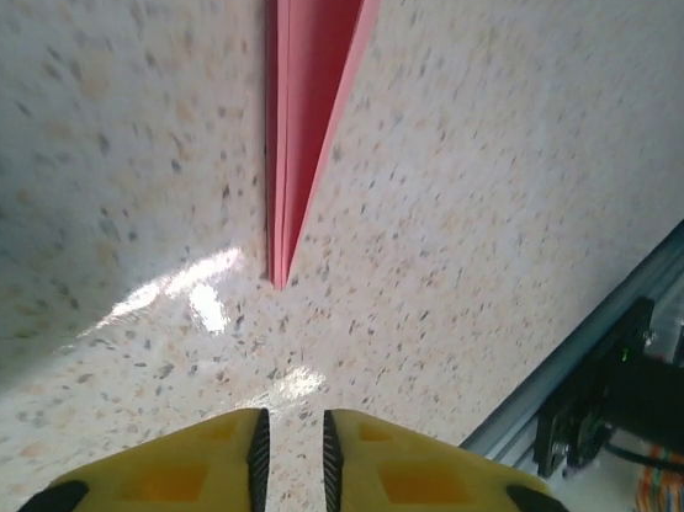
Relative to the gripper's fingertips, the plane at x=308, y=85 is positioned 0.3 cm right, 5.6 cm up and 6.7 cm forward.
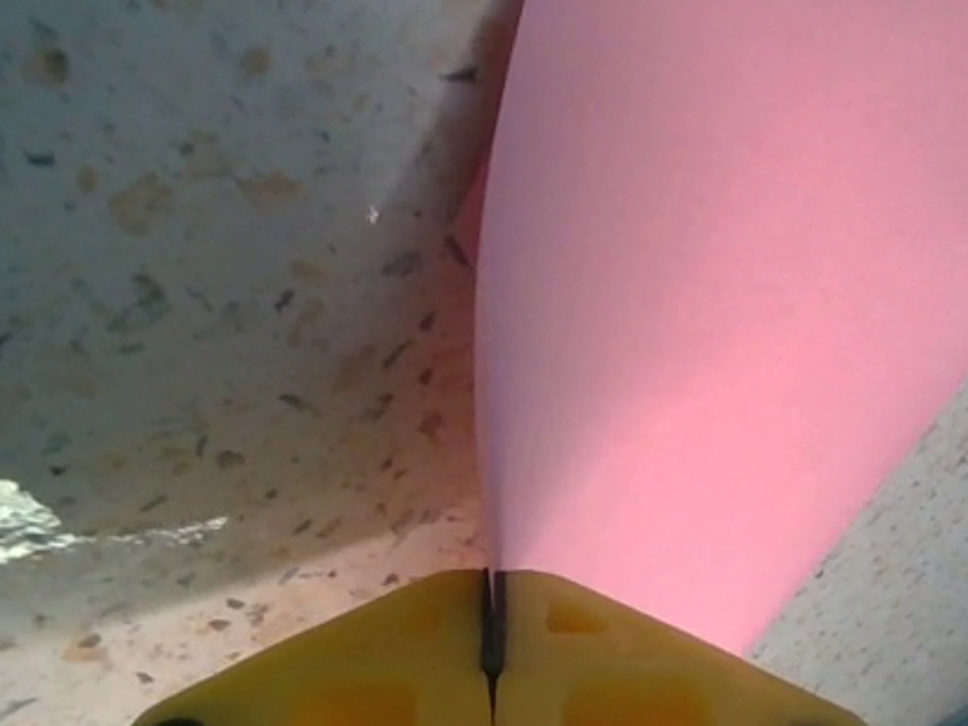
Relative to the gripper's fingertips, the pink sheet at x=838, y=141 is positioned 3.7 cm right, 4.1 cm up and 2.9 cm forward.
